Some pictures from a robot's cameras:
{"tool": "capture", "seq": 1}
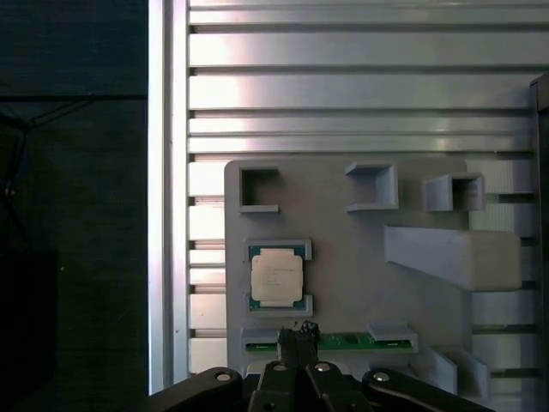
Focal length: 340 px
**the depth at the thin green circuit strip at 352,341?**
About 0.284 meters

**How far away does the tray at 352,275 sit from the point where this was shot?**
About 0.301 meters

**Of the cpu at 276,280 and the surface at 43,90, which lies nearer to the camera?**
The cpu at 276,280

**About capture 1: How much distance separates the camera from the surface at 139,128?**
About 1.153 meters

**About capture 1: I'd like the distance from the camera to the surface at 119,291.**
About 1.140 meters

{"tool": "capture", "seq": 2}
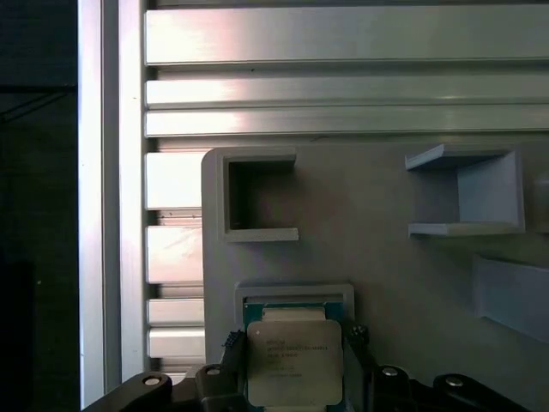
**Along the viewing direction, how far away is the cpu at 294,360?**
About 0.152 meters

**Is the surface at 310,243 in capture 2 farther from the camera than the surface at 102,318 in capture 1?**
No

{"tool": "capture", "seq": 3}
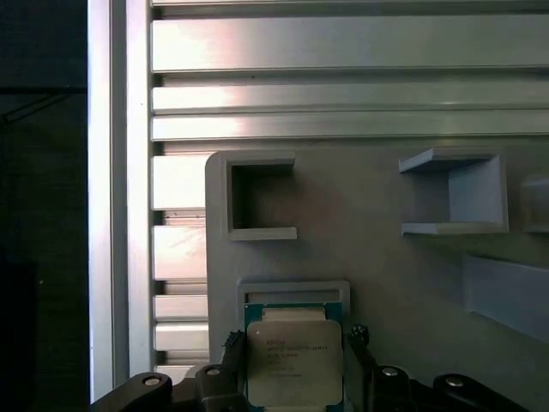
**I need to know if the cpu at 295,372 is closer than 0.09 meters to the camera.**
No

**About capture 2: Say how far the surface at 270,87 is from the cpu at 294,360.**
About 0.140 meters

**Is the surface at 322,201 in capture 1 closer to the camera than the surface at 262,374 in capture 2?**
No

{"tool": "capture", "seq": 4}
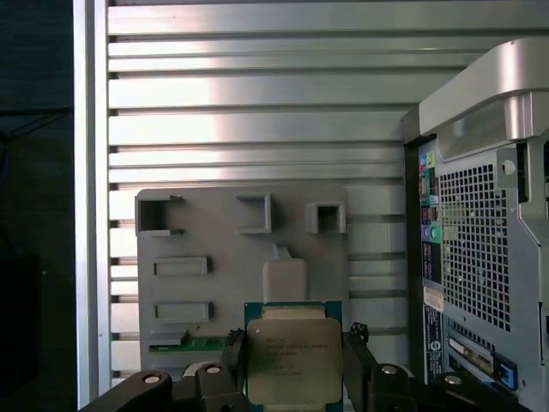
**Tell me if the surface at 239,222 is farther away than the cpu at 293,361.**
Yes

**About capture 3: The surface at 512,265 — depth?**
About 0.152 meters

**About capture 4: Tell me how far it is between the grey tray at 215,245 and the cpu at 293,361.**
About 0.214 meters

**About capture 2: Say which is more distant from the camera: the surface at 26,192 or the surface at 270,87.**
The surface at 26,192

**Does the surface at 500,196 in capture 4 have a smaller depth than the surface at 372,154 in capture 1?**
Yes

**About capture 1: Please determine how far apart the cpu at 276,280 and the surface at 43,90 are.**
About 1.289 meters

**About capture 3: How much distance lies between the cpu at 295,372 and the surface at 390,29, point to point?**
About 0.193 meters

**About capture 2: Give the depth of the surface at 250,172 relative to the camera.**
About 0.170 meters

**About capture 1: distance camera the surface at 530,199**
About 0.309 meters

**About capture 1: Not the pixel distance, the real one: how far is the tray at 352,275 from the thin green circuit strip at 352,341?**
About 0.055 meters

